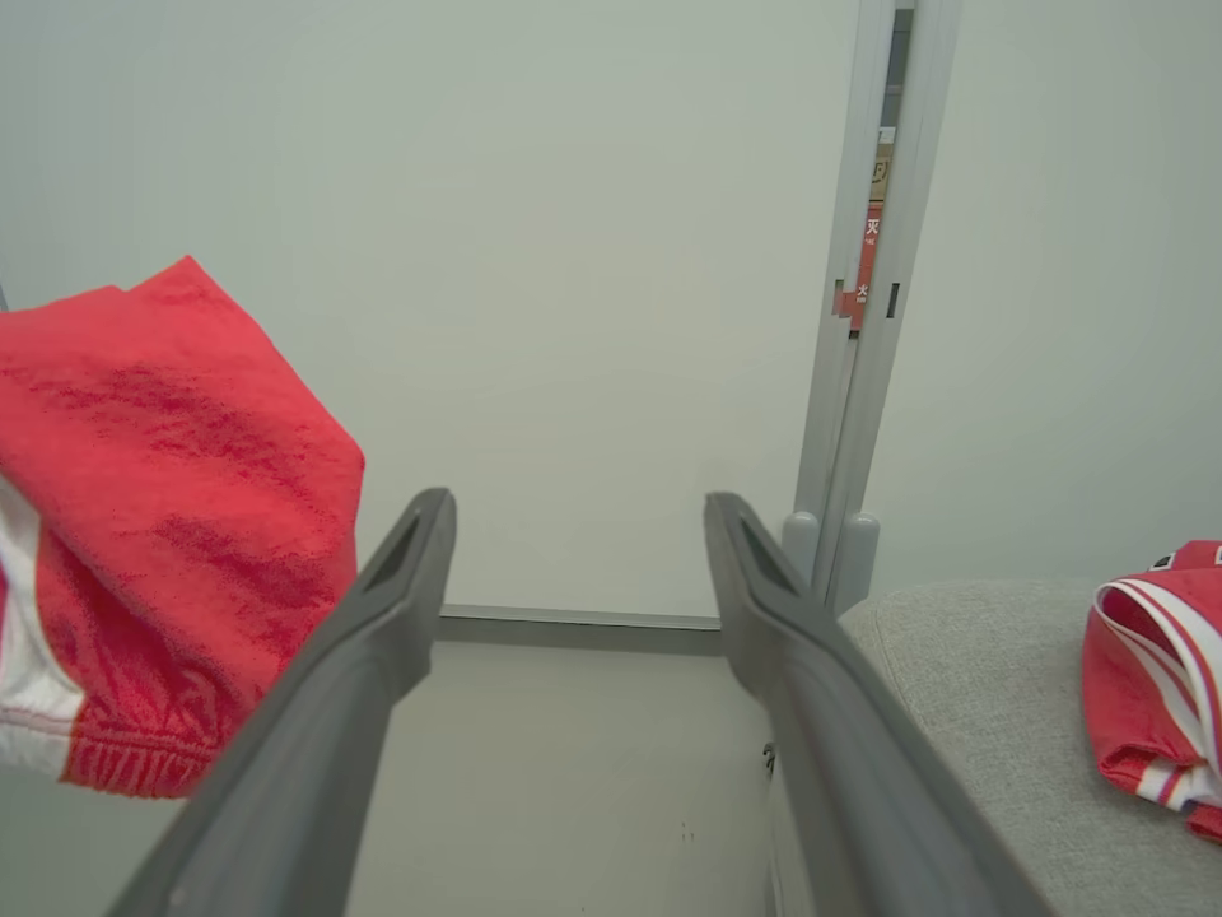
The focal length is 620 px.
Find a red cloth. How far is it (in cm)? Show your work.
Location: (91, 590)
Opposite edges: (43, 307), (172, 795)
Size in the image = √((172 − 43)² + (795 − 307)²) = 505 px
Physical size ≈ 13.7 cm
Distance from the camera = focal length × physical size / size in the image = 620 × 13.7 / 505 = 16.8 cm
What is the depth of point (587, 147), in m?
0.603
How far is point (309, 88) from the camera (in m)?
0.607
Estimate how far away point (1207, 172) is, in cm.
53.8
